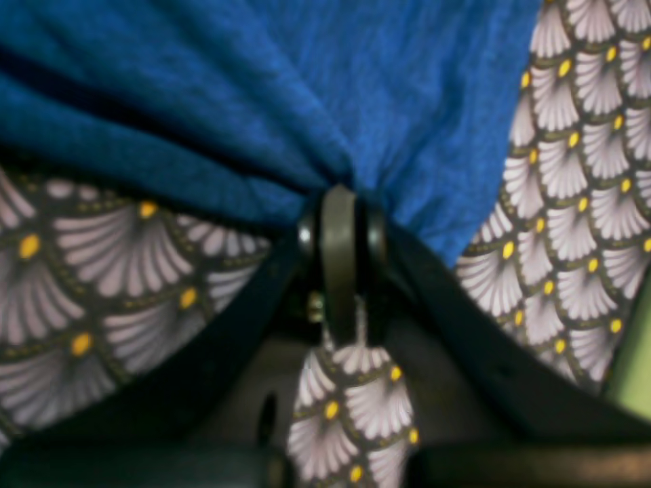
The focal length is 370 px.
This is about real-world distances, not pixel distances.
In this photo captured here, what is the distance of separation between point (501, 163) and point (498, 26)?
4.8 centimetres

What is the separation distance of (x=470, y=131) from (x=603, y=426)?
0.104 m

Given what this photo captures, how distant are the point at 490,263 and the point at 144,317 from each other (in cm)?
11.7

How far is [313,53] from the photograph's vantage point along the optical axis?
10.9cm

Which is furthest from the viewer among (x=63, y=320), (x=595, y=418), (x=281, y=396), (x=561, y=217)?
(x=561, y=217)

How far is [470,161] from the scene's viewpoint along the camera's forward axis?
0.418 feet

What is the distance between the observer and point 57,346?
101 millimetres

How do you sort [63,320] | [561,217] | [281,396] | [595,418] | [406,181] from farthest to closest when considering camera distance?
[561,217] > [406,181] > [63,320] > [281,396] > [595,418]

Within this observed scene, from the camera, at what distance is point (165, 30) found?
9.5cm

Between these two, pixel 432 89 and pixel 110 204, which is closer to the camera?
pixel 110 204

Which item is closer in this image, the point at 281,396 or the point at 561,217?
the point at 281,396

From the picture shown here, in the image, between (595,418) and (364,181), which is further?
(364,181)

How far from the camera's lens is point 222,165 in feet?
0.354

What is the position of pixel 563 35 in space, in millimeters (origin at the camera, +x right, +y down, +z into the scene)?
(93, -81, 137)

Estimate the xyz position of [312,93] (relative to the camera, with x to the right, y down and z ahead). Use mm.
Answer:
(-3, -41, 101)

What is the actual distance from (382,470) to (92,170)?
135mm

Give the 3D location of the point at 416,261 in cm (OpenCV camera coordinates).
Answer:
(2.1, 0.4, 8.4)

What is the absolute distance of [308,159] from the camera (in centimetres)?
10.6

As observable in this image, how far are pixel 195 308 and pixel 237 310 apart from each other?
44 mm

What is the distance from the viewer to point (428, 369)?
0.238 ft

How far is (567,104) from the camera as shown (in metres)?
0.142

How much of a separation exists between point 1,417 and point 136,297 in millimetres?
43

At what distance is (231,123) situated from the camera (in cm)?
10.1
